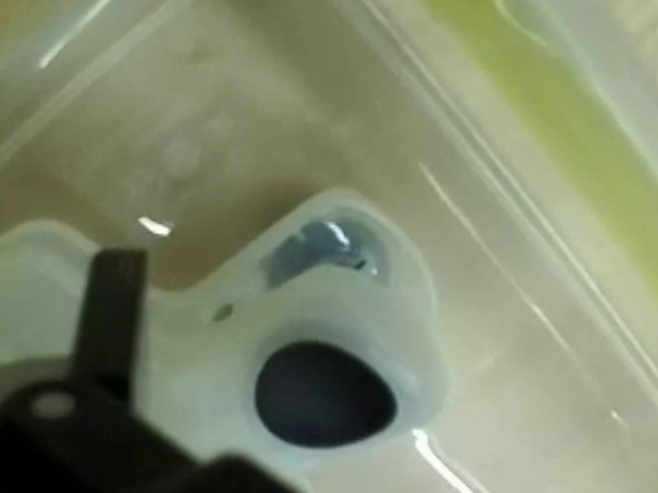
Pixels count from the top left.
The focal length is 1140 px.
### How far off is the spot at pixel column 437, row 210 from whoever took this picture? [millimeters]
I'd estimate 223 mm.

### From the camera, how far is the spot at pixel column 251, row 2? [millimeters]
Depth: 200 mm.

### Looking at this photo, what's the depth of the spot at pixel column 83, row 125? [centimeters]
Depth: 20.0 cm.

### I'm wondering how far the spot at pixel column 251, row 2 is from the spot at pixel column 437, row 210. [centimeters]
Looks like 5.5 cm.

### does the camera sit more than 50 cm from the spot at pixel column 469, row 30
No

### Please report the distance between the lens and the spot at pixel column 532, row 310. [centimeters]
23.6 cm from the camera.

